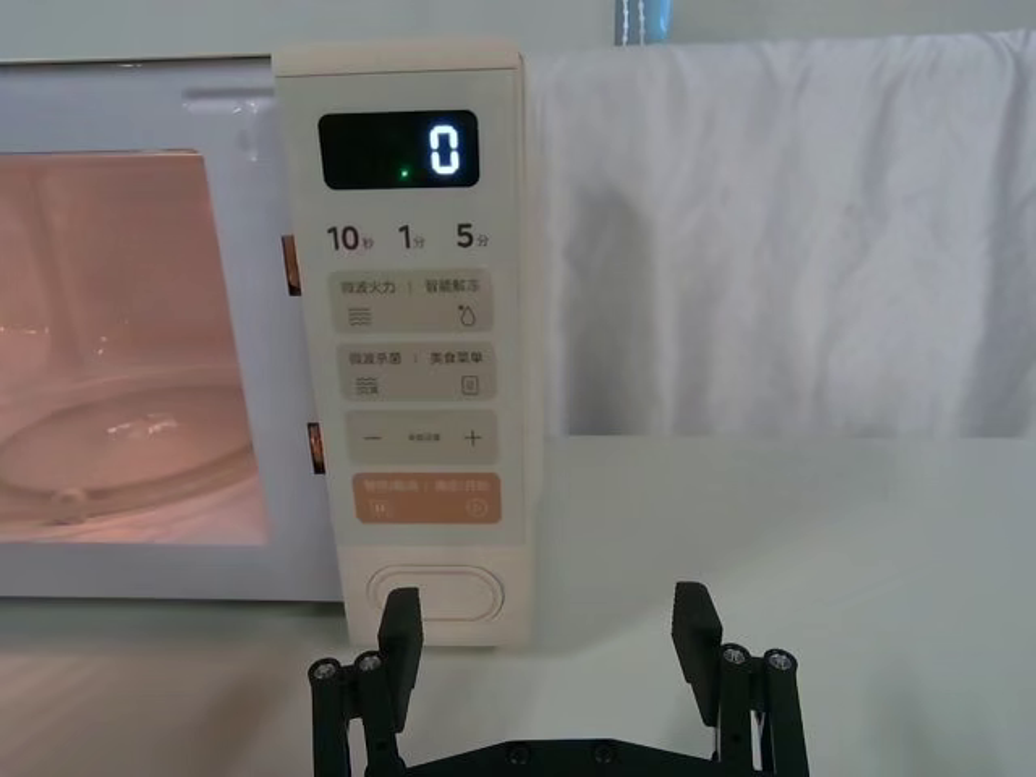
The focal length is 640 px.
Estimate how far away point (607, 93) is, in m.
0.514
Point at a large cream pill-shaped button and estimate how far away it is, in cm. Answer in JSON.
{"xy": [455, 591], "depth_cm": 27.1}
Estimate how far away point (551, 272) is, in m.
0.572
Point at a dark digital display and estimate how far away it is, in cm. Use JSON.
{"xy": [415, 149], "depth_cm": 21.0}
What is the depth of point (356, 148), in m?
0.210
